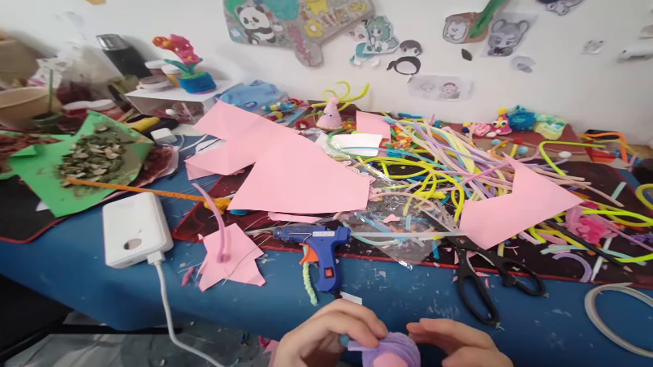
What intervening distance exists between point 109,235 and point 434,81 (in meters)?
0.685

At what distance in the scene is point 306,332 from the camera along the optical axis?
0.603 feet

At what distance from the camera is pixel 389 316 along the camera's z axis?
0.277 metres

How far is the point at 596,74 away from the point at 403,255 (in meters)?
0.601

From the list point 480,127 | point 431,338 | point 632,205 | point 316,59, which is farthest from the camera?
point 316,59

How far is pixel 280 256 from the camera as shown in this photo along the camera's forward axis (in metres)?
0.355

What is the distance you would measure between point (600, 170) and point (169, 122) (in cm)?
97.6

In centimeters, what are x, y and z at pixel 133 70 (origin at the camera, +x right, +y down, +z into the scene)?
(-49.4, -39.2, 78.0)

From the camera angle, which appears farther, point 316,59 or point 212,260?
point 316,59

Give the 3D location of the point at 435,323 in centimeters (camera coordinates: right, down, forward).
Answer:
(7.9, 13.5, 17.2)

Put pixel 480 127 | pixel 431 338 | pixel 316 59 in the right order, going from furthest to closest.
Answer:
1. pixel 316 59
2. pixel 480 127
3. pixel 431 338

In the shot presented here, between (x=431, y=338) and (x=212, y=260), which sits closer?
(x=431, y=338)

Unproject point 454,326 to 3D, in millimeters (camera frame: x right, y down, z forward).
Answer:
(92, 136, 168)

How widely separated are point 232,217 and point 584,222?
510 mm

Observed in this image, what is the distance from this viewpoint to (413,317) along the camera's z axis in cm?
26.9

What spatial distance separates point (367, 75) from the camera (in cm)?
59.7

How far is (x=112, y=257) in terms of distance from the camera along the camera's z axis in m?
0.377

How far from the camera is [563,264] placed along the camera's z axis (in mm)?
280

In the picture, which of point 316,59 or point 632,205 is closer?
point 632,205

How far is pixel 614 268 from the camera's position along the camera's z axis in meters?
0.268

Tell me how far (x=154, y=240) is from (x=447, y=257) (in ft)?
1.297

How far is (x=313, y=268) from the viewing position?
1.087 ft

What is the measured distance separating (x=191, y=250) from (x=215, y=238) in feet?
0.160
